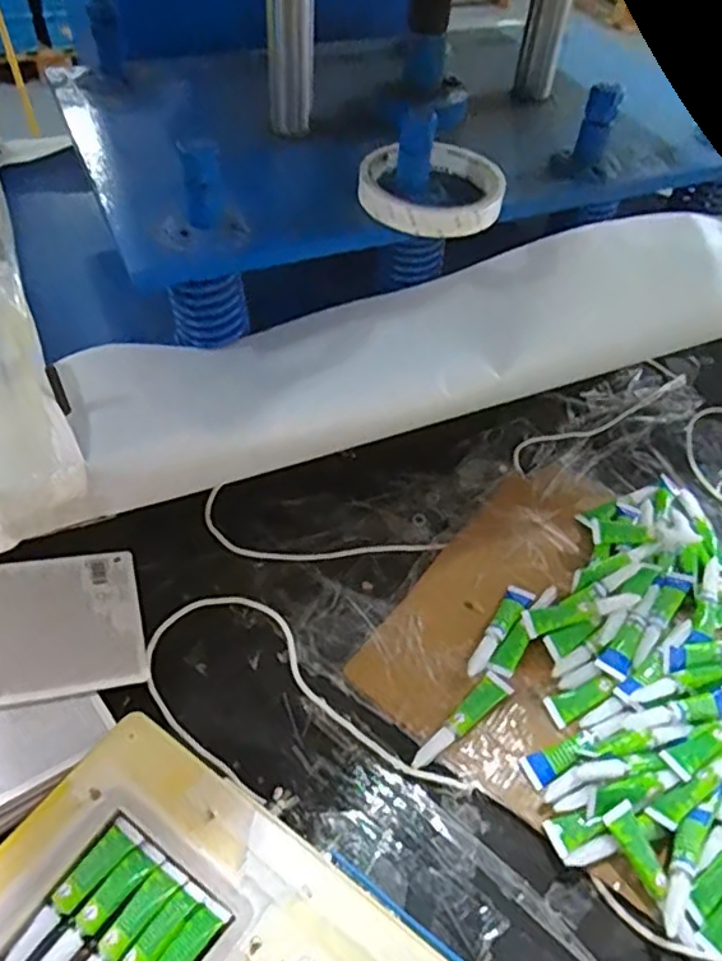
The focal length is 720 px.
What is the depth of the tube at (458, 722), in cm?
46.9
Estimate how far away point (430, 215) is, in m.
0.440
